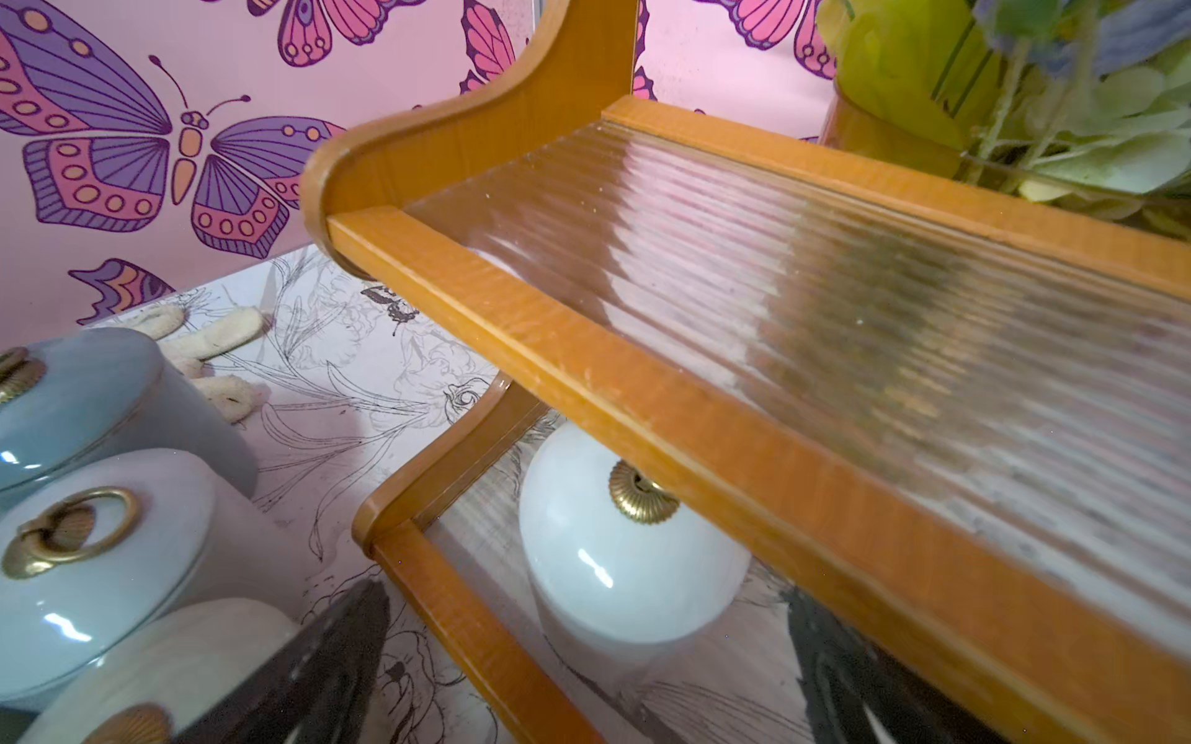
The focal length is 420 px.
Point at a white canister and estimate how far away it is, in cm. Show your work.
Location: (634, 569)
Opposite edges: (520, 507), (693, 633)
Apparent span = √((693 - 520)² + (633 - 507)²) = 214 px
True span ≈ 6.0 cm
Distance from the camera = focal length · true span / apparent span = 420 · 6.0 / 214 = 11.8 cm
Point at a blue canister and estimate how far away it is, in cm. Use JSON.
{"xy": [97, 398], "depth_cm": 16.6}
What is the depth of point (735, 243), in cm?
12.9
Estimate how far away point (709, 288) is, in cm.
11.4
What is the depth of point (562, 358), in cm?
8.5
